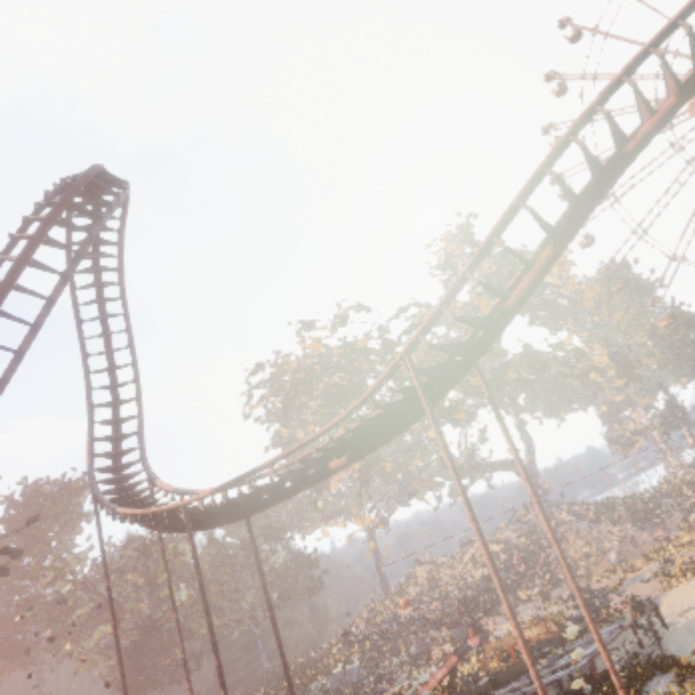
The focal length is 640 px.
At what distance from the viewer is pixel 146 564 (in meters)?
85.7

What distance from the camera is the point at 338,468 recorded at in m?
19.9

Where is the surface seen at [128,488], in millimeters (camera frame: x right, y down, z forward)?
(-8898, 5461, 29634)

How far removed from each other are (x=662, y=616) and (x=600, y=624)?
483 centimetres

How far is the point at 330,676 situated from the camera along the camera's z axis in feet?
167

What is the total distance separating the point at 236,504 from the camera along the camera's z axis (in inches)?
826

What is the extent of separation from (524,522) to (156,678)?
110 ft

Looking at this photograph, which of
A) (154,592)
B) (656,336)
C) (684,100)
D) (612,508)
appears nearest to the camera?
(684,100)

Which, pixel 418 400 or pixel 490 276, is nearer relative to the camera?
pixel 418 400

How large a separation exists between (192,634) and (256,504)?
2718 inches

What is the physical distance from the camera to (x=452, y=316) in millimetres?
14039

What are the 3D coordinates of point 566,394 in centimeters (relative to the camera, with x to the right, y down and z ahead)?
(2697, 513, 7739)

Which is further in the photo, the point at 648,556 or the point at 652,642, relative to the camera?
the point at 648,556

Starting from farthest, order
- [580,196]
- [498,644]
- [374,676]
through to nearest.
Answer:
[374,676], [498,644], [580,196]

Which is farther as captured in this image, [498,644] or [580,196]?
[498,644]

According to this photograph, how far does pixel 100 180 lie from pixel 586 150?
61.3 feet

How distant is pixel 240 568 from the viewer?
82565 millimetres

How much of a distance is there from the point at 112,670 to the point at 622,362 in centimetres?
6637

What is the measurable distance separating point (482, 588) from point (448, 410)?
89.7ft

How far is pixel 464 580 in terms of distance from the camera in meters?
54.7

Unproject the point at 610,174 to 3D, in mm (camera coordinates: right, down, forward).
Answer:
(5962, -3918, 13384)

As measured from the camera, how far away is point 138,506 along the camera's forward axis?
27.3 m

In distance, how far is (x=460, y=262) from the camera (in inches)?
2746
